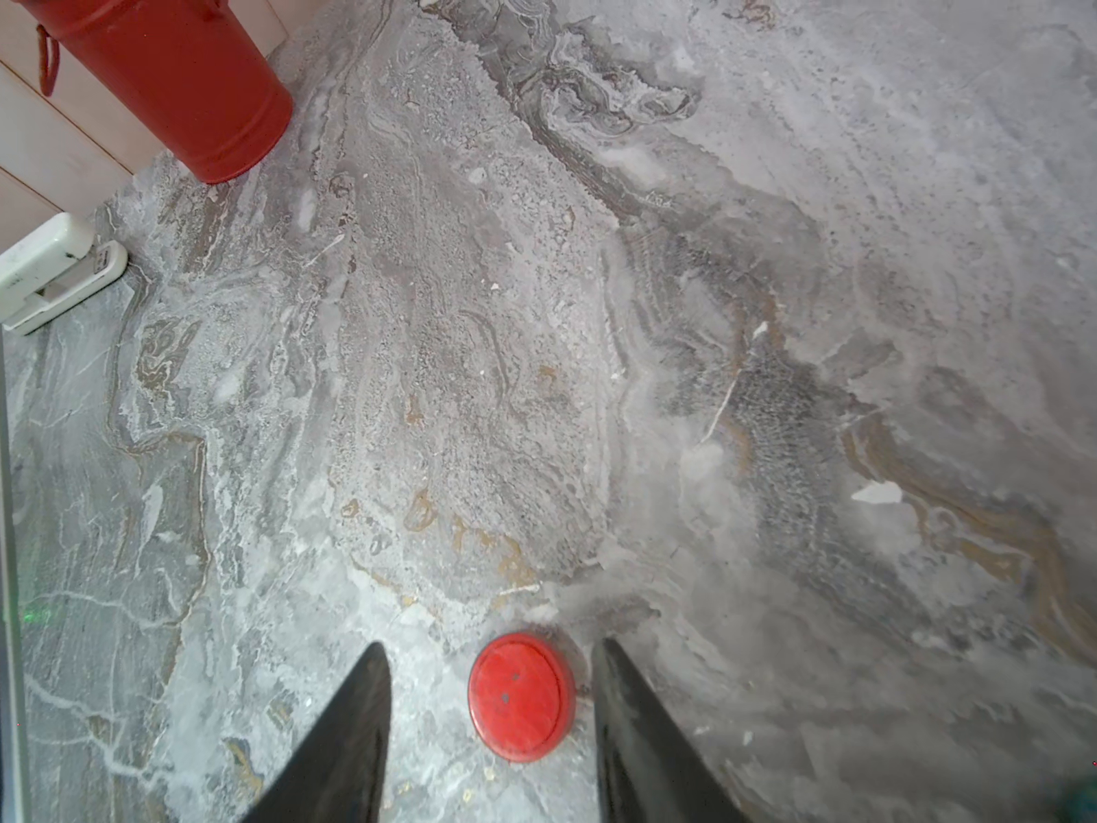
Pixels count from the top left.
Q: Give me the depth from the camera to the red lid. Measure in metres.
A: Close to 0.144 metres.
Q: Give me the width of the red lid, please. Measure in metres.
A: My estimate is 0.033 metres.
